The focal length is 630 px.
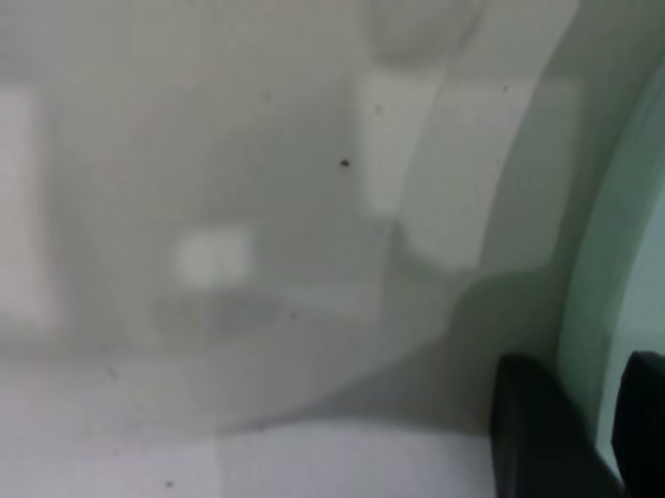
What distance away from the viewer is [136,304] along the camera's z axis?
10.4 centimetres

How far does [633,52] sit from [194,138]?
0.080 m

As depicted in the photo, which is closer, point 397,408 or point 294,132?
point 294,132

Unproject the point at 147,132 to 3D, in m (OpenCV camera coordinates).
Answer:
(-0.029, -0.019, 0.097)

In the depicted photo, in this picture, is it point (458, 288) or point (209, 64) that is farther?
point (458, 288)

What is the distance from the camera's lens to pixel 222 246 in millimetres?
105

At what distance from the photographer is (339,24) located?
0.102 m

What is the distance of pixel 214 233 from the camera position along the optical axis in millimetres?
104

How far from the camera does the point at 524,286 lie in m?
0.125

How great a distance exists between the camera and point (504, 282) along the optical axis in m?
0.123

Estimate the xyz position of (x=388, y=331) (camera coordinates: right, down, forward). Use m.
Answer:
(0.009, 0.014, 0.119)

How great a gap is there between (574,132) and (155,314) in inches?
3.18

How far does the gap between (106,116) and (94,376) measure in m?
0.042

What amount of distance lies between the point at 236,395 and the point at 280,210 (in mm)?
34

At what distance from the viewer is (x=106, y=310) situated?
102 millimetres

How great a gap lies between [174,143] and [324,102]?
0.025 metres

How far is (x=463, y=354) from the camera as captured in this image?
12.5 cm

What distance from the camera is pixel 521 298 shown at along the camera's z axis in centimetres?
12.5

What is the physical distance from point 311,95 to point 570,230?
5.7cm

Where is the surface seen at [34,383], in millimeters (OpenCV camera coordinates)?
(-48, 20, 102)

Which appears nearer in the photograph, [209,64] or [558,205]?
[209,64]
